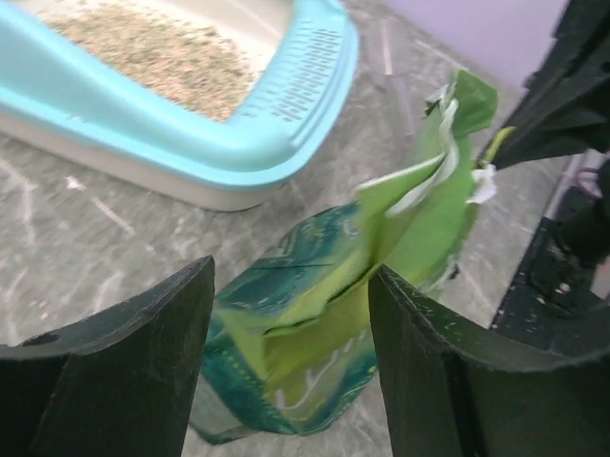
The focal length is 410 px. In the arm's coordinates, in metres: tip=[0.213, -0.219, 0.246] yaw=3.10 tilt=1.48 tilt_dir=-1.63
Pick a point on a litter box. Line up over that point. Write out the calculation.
Litter box: pixel (47, 94)
Where the gripper would land: (238, 394)
Error right in the image ≈ -0.184 m
Error up in the image ≈ 0.192 m
Image right, in the arm's axes = (cos(yaw), sin(yaw)) = (cos(3.10), sin(3.10)) = (-0.999, 0.042)
Image up, in the arm's axes = (-sin(yaw), cos(yaw)) = (-0.042, -0.999)
Move = error right × image right + error up × image up = -0.184 × (-0.999, 0.042) + 0.192 × (-0.042, -0.999) = (0.176, -0.200) m
Goal = tip + move = (0.213, -0.219) + (0.176, -0.200) = (0.389, -0.419) m
Length of the move = √(0.176² + (-0.200)²) = 0.266 m
Already lined up (within 0.02 m)? 0.266 ≥ 0.02, so no
